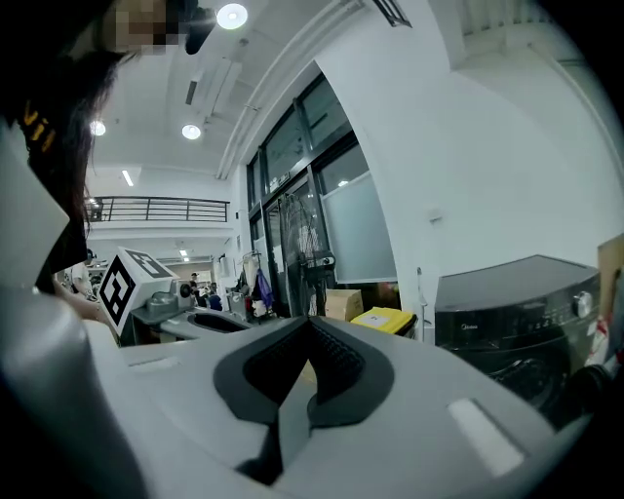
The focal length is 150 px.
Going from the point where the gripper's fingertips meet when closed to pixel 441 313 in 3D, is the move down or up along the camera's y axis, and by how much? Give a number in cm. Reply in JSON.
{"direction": "down", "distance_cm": 14.2}

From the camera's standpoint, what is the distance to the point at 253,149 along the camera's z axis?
3.656 meters

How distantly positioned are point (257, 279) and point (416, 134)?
3.251 metres

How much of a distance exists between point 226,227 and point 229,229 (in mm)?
128

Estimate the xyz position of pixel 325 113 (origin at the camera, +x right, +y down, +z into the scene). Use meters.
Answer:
(0.280, -2.324, 2.064)

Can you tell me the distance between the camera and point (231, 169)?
4.345m

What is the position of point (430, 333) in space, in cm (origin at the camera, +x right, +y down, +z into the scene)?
(76.8, 55.7, 69.6)

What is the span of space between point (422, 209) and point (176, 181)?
5.944 meters

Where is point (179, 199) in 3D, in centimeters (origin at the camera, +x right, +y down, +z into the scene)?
(-397.4, -144.1, 357.0)

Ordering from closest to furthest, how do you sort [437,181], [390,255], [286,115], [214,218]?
1. [437,181]
2. [390,255]
3. [286,115]
4. [214,218]

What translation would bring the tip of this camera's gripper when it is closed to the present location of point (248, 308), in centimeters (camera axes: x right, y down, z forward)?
(-128.0, 126.6, 274.6)

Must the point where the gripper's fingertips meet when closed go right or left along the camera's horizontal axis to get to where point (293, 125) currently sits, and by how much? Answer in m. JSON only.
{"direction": "left", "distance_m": 0.316}

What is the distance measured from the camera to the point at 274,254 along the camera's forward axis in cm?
316.0

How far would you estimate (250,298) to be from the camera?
9.466 feet

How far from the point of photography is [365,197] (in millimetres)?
1594

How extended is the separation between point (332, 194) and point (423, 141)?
49.37 inches

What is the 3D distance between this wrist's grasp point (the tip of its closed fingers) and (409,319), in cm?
115.8

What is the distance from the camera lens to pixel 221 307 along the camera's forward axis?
3.991 metres

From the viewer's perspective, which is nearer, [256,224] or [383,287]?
[383,287]

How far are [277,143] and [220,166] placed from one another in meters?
2.385

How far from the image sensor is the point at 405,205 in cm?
100.5

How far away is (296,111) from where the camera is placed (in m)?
2.399

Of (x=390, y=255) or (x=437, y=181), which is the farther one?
(x=390, y=255)

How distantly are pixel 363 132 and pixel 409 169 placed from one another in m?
0.617

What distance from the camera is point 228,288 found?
12.413 feet

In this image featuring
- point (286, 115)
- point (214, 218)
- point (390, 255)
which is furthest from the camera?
point (214, 218)

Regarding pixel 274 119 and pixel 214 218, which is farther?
pixel 214 218
